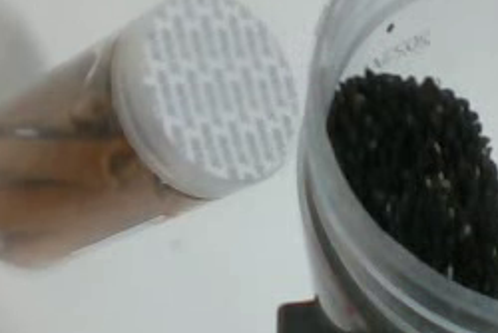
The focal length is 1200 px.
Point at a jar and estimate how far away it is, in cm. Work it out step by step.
Position in the image: (172, 116)
Opposite edges: (73, 60), (170, 216)
Span in pixels = √((170 − 73)² + (216 − 60)²) = 184 px
Real span ≈ 5.9 cm
Depth = focal length × real span ÷ span in pixels = 1200 × 5.9 ÷ 184 = 38.5 cm
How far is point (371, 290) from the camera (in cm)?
15.2
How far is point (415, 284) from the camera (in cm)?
14.7
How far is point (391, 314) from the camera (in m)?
0.151
